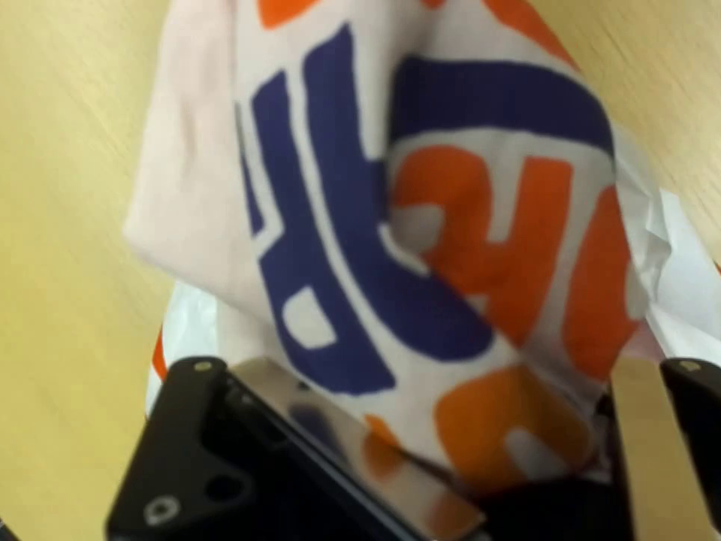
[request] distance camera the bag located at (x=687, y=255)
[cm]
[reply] around 27.4 centimeters
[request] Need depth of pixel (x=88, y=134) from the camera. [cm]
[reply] around 35.2 centimeters
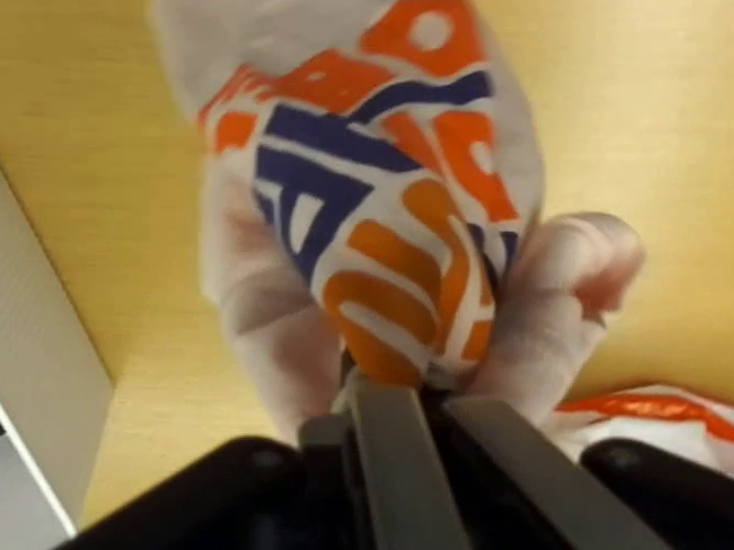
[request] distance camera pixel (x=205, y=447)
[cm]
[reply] around 61.6 centimeters
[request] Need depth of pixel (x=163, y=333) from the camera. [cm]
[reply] around 56.9 centimeters
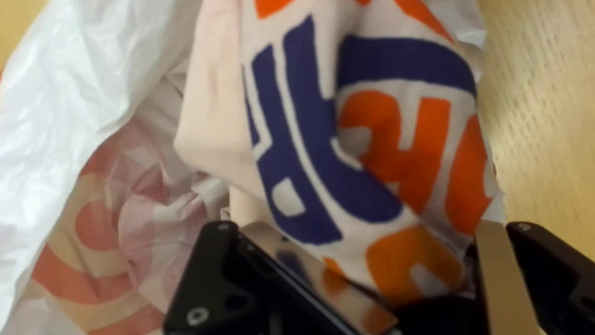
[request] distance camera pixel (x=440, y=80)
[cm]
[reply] around 8.8 centimeters
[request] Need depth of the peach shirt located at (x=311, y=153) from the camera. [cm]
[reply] around 8.3 centimeters
